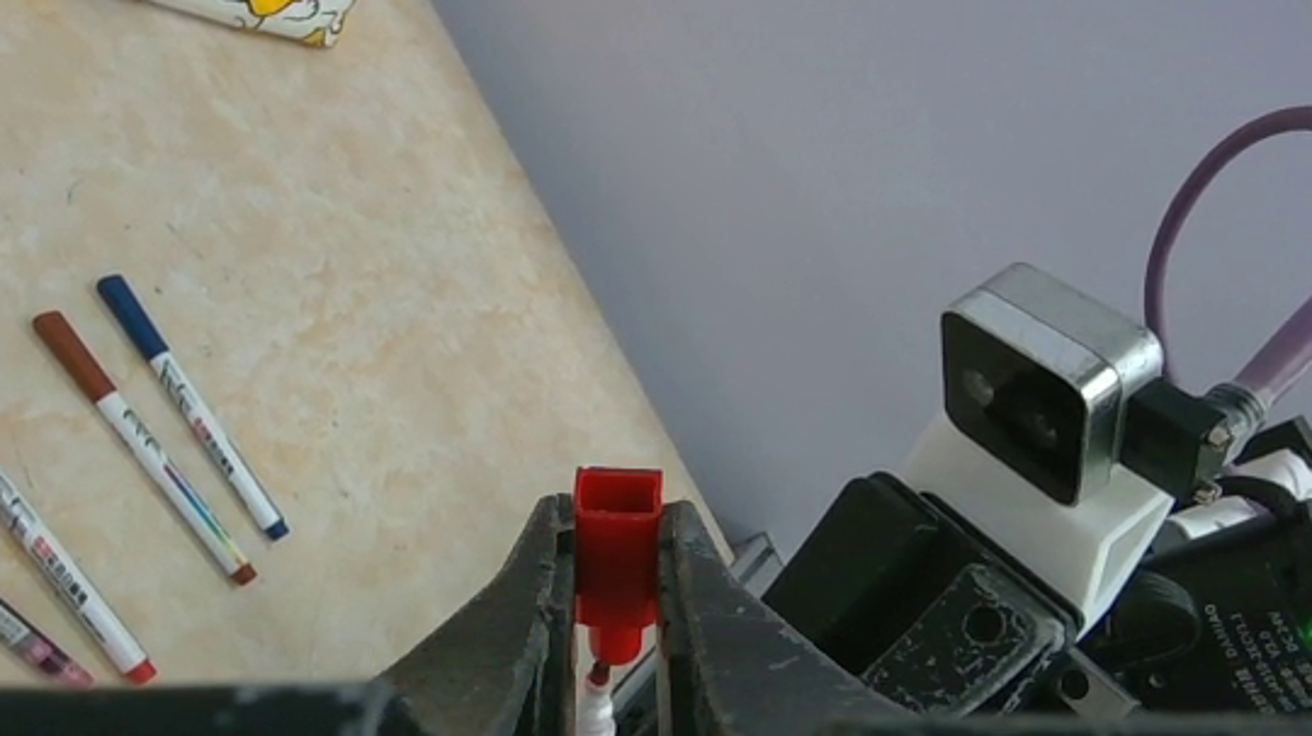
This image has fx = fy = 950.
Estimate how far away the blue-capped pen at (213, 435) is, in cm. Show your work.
Physical size ≈ 14.1 cm
Endpoints: (105, 276), (282, 535)
Size in pixels = √((282 - 105)² + (535 - 276)²) = 314 px
Distance from the camera = focal length · physical size / size in pixels = 950 · 14.1 / 314 = 42.7 cm
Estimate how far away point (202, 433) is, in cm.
43.1
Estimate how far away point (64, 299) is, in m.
0.412
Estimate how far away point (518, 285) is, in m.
0.718
